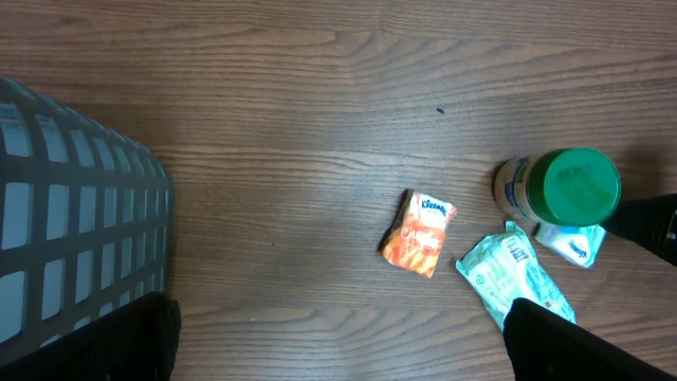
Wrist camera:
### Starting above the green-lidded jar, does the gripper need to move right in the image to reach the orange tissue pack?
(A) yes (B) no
(B) no

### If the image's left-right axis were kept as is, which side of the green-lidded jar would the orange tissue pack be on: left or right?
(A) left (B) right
(A) left

